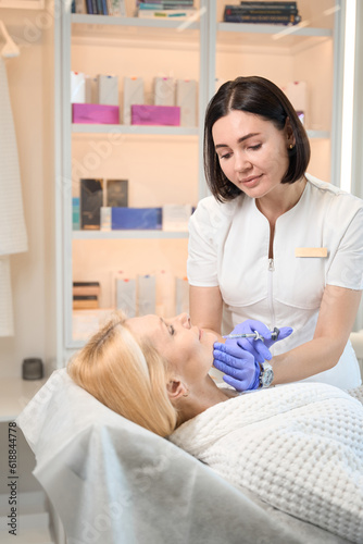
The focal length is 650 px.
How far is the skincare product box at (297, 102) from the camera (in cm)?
308.6
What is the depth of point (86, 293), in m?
2.918
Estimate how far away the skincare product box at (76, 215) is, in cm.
284.4
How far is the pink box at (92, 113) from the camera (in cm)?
283.0
